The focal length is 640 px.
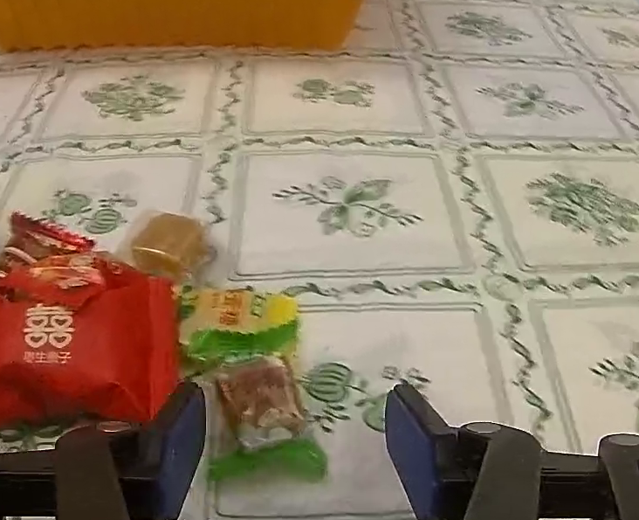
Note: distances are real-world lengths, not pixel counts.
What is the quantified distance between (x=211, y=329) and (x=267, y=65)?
0.189 meters

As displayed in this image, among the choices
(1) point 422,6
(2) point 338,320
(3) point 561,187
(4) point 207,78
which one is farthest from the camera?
(1) point 422,6

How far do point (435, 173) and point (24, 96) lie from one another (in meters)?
0.213

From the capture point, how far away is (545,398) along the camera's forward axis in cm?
18.4

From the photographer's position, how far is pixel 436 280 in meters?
0.219

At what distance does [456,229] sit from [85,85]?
0.205 m

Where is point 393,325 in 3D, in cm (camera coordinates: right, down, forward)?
(2.3, 2.1, 20.4)

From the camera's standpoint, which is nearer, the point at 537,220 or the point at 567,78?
the point at 537,220

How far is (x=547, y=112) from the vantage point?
0.305 metres

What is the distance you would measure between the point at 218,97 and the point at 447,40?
0.470 feet

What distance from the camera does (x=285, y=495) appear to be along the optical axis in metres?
0.161

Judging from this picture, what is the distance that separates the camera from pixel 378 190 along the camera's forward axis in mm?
254

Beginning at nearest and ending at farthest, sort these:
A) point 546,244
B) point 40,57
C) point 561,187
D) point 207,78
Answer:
1. point 546,244
2. point 561,187
3. point 207,78
4. point 40,57

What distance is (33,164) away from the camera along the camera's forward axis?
0.872ft

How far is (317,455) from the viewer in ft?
0.551

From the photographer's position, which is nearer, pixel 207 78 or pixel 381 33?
pixel 207 78

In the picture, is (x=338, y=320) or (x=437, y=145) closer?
(x=338, y=320)

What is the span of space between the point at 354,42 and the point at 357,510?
0.270 meters

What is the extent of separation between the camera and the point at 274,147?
10.84 inches

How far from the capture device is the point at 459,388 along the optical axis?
0.613 feet

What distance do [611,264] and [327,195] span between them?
11.2cm

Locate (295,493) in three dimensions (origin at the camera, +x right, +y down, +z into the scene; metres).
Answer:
(-0.006, 0.060, 0.162)

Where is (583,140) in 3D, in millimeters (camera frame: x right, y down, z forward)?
(125, -55, 286)
